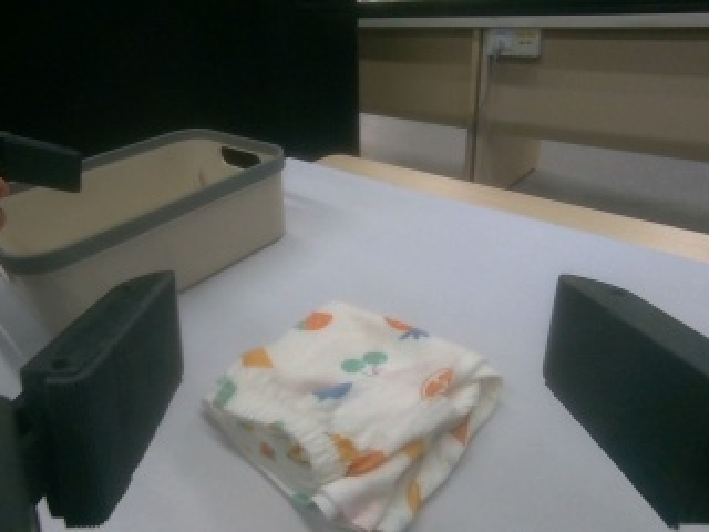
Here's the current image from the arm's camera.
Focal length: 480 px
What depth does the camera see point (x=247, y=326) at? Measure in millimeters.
377 millimeters
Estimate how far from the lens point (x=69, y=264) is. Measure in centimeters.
33.0 centimeters
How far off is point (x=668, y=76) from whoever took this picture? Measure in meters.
1.388 meters
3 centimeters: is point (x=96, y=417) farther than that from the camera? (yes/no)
yes
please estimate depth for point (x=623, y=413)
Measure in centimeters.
8.2 centimeters
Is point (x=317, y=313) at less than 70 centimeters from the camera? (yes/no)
yes
